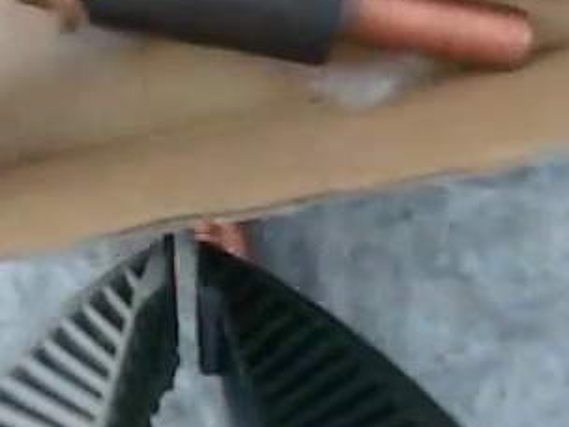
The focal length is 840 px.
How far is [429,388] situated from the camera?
15.0 cm

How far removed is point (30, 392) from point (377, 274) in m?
0.064

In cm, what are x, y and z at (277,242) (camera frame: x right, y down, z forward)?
(-0.1, 0.5, 14.0)

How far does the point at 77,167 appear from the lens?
12.2 centimetres

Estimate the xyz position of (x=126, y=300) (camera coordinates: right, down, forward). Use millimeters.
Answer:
(-21, 12, 114)

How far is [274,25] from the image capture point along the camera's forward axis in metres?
0.115

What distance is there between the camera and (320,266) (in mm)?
141

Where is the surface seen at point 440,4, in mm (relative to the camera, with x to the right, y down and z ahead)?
(23, -31, 123)

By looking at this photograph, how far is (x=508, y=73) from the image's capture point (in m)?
0.129

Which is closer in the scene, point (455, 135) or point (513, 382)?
point (455, 135)

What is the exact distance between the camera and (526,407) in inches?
5.94

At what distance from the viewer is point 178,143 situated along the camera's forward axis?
0.125 meters

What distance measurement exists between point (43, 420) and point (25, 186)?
3.8 centimetres

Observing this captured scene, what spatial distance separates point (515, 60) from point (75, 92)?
67 mm

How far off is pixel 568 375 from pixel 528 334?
0.011 m

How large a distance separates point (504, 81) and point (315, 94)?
0.029 metres

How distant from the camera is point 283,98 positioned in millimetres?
133

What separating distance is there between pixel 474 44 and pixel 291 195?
44 mm

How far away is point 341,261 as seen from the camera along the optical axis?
0.140 meters
